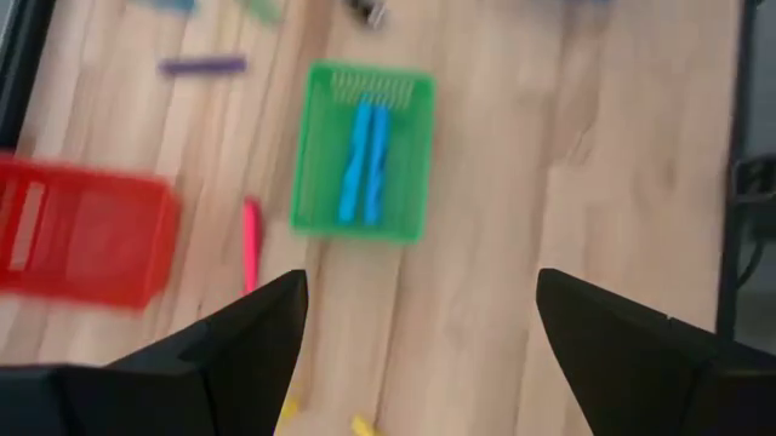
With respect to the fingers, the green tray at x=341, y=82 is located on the left.
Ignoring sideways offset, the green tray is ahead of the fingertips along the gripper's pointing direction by 29 centimeters.
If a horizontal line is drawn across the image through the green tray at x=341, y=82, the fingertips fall below it.
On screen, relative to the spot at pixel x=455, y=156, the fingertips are lower.
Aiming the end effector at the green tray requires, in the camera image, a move up.
